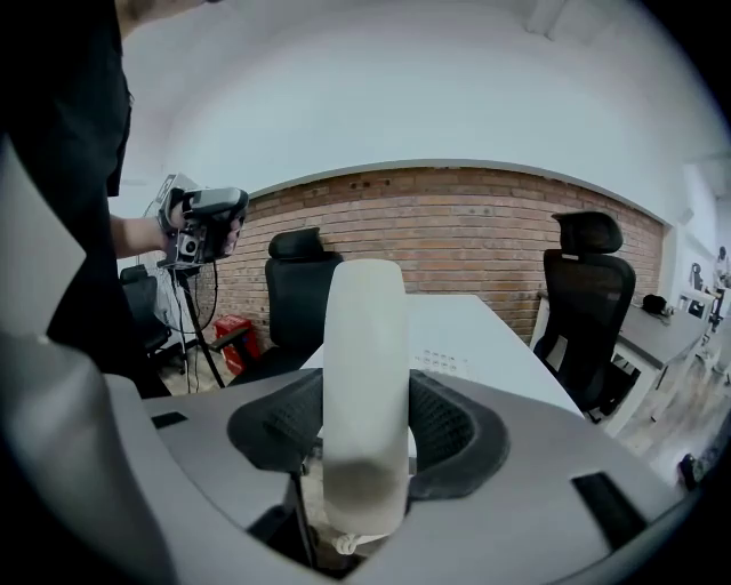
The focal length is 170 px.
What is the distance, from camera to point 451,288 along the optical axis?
93.2 centimetres

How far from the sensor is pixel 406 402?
97 millimetres

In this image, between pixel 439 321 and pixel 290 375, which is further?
pixel 439 321

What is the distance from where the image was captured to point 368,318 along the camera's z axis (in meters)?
0.107

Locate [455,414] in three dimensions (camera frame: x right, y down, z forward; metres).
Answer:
(0.038, 0.055, 0.061)

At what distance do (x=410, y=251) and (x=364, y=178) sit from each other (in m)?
0.495

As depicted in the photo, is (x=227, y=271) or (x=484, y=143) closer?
(x=484, y=143)

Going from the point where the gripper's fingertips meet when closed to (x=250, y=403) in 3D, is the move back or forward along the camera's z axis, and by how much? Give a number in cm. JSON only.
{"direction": "back", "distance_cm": 5.0}

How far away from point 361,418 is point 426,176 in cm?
105.4

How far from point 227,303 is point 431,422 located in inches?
74.25

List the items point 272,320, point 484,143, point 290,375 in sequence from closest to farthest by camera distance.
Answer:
point 290,375 → point 484,143 → point 272,320

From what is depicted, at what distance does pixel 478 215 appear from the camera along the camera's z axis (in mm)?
808

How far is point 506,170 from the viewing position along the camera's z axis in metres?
0.699

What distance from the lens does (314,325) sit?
95.8cm

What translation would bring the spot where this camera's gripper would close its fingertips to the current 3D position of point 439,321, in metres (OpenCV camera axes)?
(0.283, 0.074, 0.518)

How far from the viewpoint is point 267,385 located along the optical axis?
0.243 feet

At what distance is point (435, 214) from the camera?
85.9 cm

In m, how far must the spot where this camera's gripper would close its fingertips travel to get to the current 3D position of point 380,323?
0.035

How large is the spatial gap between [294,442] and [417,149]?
101.1 cm

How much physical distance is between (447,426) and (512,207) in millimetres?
1155

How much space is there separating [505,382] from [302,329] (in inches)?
38.12

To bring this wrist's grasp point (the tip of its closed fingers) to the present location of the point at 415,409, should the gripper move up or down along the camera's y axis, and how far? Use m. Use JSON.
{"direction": "down", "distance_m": 0.024}

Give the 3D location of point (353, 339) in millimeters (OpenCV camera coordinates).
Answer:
(-8, 32, 104)

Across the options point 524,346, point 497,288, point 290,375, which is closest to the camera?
point 290,375

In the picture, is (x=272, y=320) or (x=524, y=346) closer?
(x=524, y=346)

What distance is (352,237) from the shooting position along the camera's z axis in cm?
98.9

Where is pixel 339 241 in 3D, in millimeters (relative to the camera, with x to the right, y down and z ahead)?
(-160, -280, 1013)
